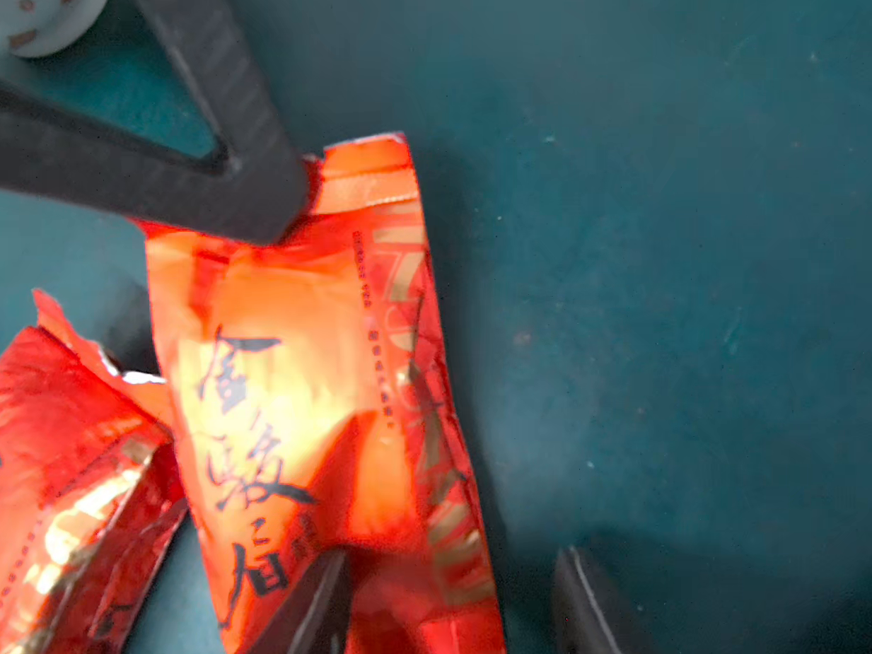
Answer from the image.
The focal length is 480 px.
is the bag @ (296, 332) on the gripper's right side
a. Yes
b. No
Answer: b
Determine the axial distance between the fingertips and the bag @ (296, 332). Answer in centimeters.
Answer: 1.5 cm
